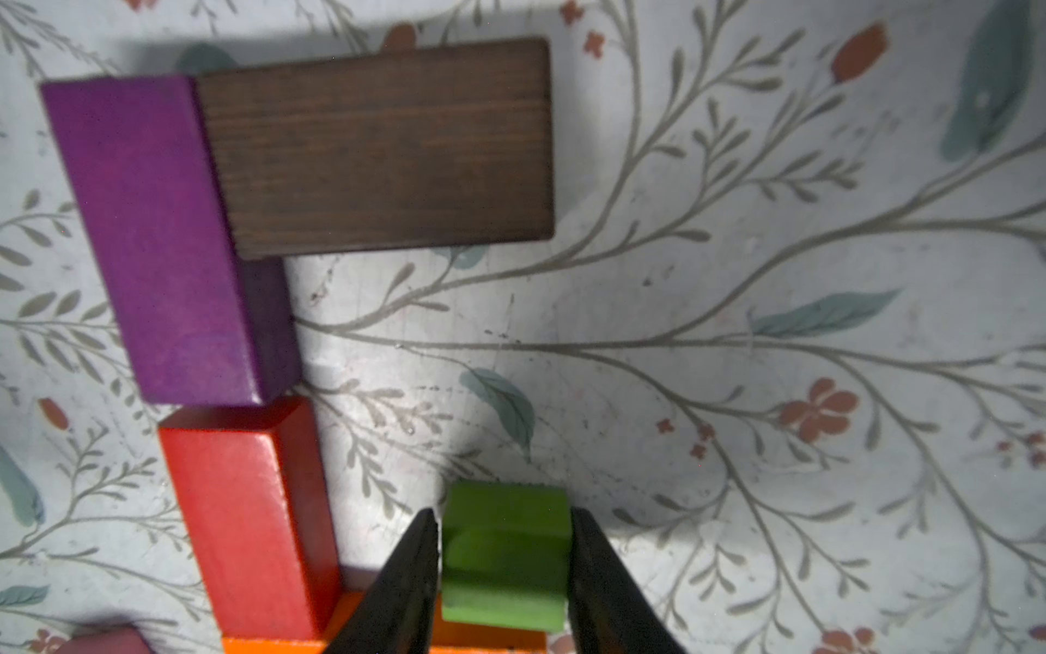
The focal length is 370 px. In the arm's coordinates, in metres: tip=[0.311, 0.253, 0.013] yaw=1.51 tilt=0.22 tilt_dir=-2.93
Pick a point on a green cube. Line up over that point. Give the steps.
Green cube: at (504, 555)
Where the gripper would land: (509, 529)
Error right in the picture ≈ 0.000 m
Error up in the picture ≈ 0.004 m
Picture right, in the arm's axes = (cos(yaw), sin(yaw)) = (cos(1.51), sin(1.51)) = (0.061, 0.998)
Picture up, in the arm's axes = (-sin(yaw), cos(yaw)) = (-0.998, 0.061)
Move = error right × picture right + error up × picture up = 0.000 × (0.061, 0.998) + 0.004 × (-0.998, 0.061) = (-0.004, 0.000) m
Target = tip + move = (0.311, 0.253) + (-0.004, 0.000) = (0.307, 0.253) m
Length of the move = √((-0.004)² + 0.000²) = 0.004 m
Lined up already (within 0.02 m)? 0.004 < 0.02, so yes
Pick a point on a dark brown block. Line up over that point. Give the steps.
Dark brown block: at (374, 146)
Where the gripper would land: (509, 529)
Error right in the picture ≈ -0.022 m
Error up in the picture ≈ 0.084 m
Picture right, in the arm's axes = (cos(yaw), sin(yaw)) = (cos(1.51), sin(1.51)) = (0.061, 0.998)
Picture up, in the arm's axes = (-sin(yaw), cos(yaw)) = (-0.998, 0.061)
Move = error right × picture right + error up × picture up = -0.022 × (0.061, 0.998) + 0.084 × (-0.998, 0.061) = (-0.085, -0.017) m
Target = tip + move = (0.311, 0.253) + (-0.085, -0.017) = (0.226, 0.236) m
Length of the move = √((-0.085)² + (-0.017)²) = 0.087 m
Lined up already (within 0.02 m)? 0.087 ≥ 0.02, so no
